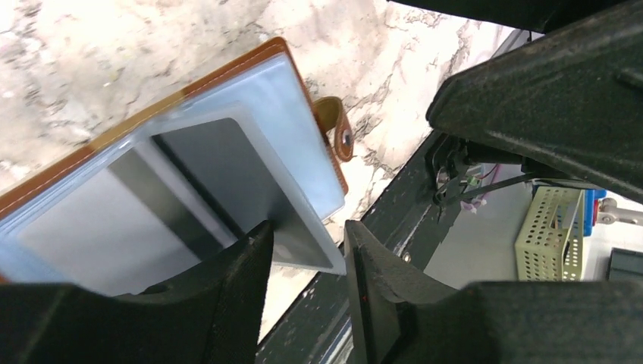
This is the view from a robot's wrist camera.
Prompt: Which is nearer to us in this shot, the point at (377, 87) or the point at (224, 87)?
Response: The point at (224, 87).

Prompt: Let me know the depth of the point at (610, 98).
Response: 7.0 centimeters.

Prompt: Kindly provide the distance between the point at (493, 72) and the point at (610, 98).
Response: 2.7 centimeters.

Prompt: If you measured from the camera, would the point at (530, 78) or the point at (149, 130) be closer?
Response: The point at (530, 78).

